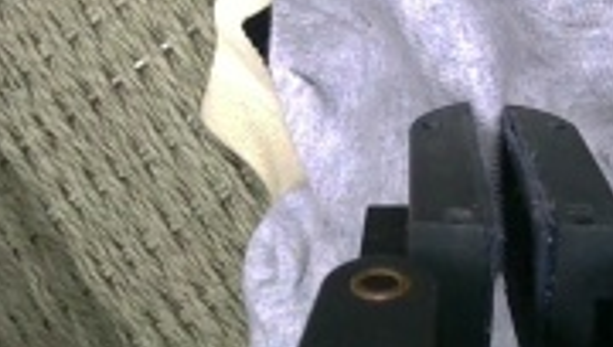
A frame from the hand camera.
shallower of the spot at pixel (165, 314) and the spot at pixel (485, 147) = the spot at pixel (485, 147)
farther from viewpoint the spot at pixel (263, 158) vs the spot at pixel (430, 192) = the spot at pixel (263, 158)
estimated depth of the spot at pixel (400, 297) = 7 cm
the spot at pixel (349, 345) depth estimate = 6 cm
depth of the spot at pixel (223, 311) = 25 cm
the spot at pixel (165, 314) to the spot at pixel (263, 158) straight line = 6 cm
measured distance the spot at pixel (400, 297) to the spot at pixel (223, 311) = 19 cm
